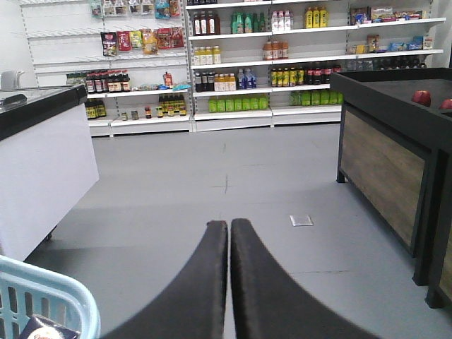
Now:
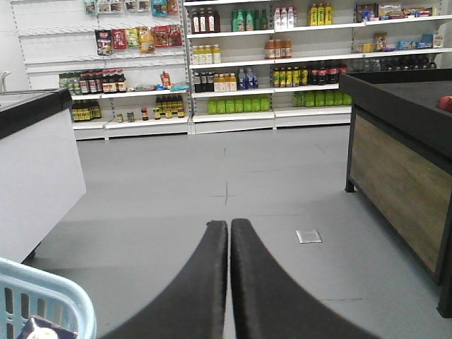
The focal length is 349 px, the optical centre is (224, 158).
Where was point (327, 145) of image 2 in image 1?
[321, 141]
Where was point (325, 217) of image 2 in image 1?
[317, 204]
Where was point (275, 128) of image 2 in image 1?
[273, 125]
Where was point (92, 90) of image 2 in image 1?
[98, 89]
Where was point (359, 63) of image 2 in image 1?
[352, 64]
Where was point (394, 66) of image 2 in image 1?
[386, 66]
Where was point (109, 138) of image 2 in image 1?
[114, 135]
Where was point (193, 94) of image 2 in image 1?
[194, 94]
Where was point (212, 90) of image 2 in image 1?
[213, 89]
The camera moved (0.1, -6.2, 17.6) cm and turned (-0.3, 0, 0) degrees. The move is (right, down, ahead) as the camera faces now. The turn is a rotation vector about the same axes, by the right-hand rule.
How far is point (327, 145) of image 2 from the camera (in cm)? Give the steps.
Same point in image 1: (321, 141)
Lens distortion: small
Corrected for the turn = (321, 141) rotated by (0.3, 0, 0) degrees = (321, 139)
Disparity in x = 321 - 327 = -6 px, too small to triangulate
Depth ≈ 321.4 cm
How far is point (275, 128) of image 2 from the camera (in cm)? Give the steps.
Same point in image 1: (273, 125)
Lens distortion: small
Corrected for the turn = (273, 125) rotated by (0.3, 0, 0) degrees = (273, 123)
Disparity in y = 123 - 128 = -5 px, too small to triangulate
Depth ≈ 380.8 cm
